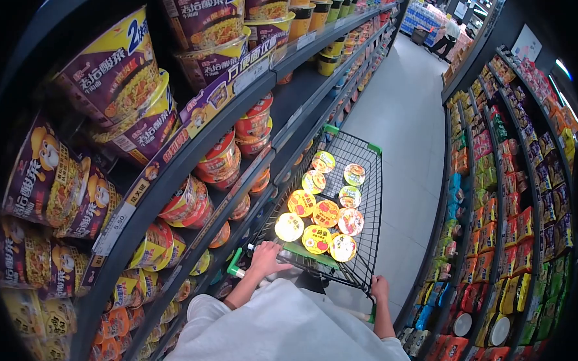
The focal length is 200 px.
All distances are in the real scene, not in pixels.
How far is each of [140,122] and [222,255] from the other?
2.439 feet

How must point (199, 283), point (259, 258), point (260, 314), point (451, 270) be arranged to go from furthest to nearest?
point (451, 270) → point (199, 283) → point (259, 258) → point (260, 314)

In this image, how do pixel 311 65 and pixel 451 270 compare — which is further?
pixel 451 270

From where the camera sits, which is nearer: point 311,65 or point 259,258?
point 259,258

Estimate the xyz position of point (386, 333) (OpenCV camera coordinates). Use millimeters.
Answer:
(272, 415, 372)

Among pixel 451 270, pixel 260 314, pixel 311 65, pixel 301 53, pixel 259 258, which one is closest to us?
pixel 260 314

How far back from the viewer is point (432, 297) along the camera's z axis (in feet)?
3.477

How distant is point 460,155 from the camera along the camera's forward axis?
1.684 metres

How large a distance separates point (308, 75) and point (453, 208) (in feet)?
6.086

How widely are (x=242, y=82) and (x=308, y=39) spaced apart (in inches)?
10.29

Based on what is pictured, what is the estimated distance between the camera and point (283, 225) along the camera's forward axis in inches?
36.58

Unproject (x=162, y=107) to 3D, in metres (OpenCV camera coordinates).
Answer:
(-0.159, -0.095, 0.202)

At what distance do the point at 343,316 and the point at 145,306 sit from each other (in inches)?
22.16

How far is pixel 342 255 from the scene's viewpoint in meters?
0.876

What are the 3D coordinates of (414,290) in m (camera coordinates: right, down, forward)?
(1.172, 0.999, 1.344)

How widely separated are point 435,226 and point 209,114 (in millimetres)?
2149

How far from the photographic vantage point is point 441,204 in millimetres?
1673

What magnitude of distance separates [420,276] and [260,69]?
197.9cm

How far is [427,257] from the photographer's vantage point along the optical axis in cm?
144.5

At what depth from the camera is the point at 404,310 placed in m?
1.252

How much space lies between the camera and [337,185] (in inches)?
48.66

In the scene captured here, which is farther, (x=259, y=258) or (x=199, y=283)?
(x=199, y=283)

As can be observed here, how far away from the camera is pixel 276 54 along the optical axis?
36.2cm
